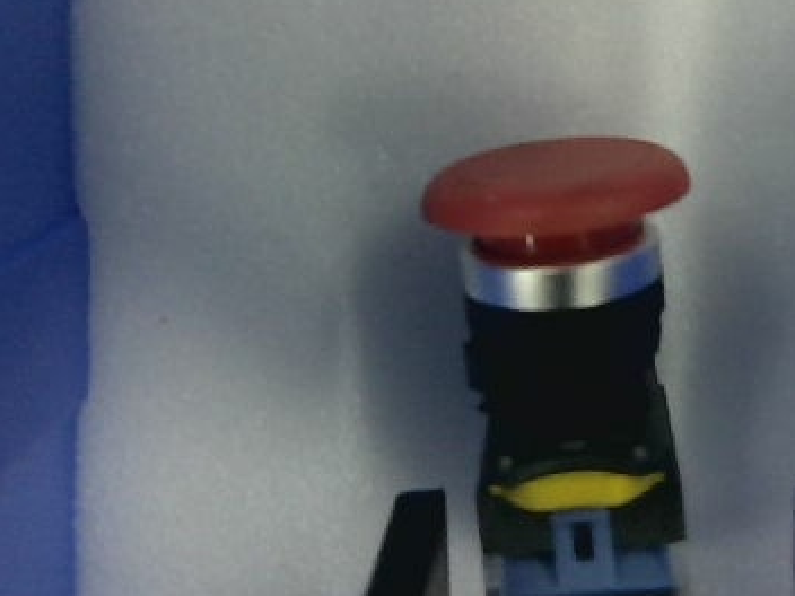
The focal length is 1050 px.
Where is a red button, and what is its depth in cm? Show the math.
Position in the image: (570, 199)
Opposite edges: (423, 209), (684, 192)
Apparent span = sqrt((684 - 423)^2 + (209 - 192)^2) = 262 px
Physical span: about 4.0 cm
Distance from the camera = focal length * physical span / apparent span = 1050 * 4.0 / 262 = 16.0 cm
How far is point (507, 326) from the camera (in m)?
0.15
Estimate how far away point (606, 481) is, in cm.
14.8
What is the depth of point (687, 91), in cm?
17.5
